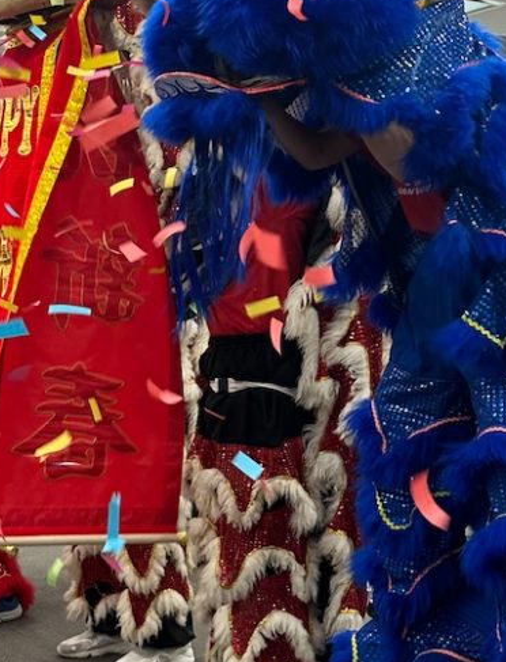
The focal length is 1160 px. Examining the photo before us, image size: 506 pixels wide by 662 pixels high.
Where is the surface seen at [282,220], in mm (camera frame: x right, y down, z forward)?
(48, -184, 1928)

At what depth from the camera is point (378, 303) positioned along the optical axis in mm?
1588

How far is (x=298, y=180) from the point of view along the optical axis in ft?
5.07

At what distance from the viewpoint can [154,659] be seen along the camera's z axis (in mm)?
2728

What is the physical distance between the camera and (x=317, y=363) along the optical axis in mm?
2050

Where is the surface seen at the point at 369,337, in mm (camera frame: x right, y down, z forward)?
(202, 11, 2045)

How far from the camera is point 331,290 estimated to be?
1634 mm

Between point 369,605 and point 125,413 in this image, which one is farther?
point 125,413

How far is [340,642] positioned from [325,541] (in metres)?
0.41

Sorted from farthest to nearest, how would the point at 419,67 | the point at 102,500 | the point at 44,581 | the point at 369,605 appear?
the point at 44,581 > the point at 102,500 > the point at 369,605 > the point at 419,67

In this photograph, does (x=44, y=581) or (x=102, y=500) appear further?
(x=44, y=581)

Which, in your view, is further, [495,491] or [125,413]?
[125,413]

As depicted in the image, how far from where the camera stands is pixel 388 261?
153 cm

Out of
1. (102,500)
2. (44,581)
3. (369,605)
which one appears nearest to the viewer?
(369,605)

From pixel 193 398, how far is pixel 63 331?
29 cm

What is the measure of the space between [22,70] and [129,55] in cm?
25

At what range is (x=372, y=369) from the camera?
203 centimetres

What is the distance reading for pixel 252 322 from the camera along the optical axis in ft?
6.68

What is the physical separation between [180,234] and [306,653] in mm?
765

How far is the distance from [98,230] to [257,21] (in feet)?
3.42

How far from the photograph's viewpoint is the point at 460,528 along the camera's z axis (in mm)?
1505

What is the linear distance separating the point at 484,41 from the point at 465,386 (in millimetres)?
431

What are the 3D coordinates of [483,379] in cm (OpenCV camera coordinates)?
(27, 6, 137)
